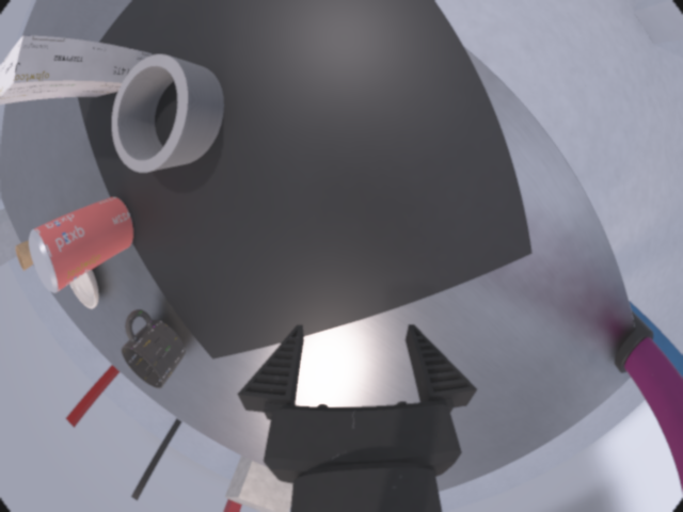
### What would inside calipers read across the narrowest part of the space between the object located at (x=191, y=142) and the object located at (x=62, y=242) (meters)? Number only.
0.082

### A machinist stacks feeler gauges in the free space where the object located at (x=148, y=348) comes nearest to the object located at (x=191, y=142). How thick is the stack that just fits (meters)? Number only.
0.186

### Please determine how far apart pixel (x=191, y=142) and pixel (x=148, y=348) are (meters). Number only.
0.252

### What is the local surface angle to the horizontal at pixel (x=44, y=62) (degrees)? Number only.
90

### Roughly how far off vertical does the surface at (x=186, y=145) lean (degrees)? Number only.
0

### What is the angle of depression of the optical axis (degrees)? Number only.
65

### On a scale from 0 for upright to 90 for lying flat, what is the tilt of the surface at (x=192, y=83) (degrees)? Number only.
0

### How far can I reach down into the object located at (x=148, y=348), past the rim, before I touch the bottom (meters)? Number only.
0.062

